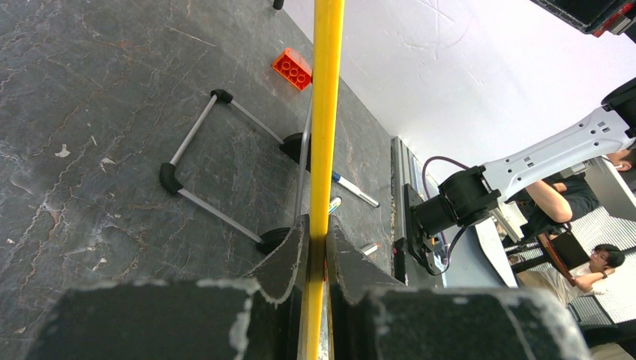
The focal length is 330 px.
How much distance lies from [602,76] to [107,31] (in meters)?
0.91

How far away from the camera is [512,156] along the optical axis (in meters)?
0.52

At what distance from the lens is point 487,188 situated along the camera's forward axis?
20.54 inches

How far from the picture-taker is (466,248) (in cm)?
79.5

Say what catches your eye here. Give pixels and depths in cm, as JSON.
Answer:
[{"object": "yellow strip", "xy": [324, 112], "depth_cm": 8.5}]

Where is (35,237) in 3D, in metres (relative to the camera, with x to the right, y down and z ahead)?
(-0.154, 0.030, 0.172)

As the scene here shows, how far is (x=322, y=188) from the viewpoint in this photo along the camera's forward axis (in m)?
0.10

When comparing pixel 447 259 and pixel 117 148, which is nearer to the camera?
pixel 117 148

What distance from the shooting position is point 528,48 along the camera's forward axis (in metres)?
0.69

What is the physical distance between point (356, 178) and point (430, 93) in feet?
1.25

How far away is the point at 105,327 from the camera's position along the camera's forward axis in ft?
0.10

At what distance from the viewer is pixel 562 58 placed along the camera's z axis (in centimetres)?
69.2

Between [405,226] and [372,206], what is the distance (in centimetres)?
8.6

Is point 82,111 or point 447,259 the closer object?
point 82,111

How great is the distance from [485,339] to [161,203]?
0.815 feet

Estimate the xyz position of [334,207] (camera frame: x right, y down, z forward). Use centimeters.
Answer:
(1.3, 3.3, 41.3)

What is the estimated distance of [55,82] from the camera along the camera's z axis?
0.22 meters

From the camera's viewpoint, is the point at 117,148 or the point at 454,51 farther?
the point at 454,51
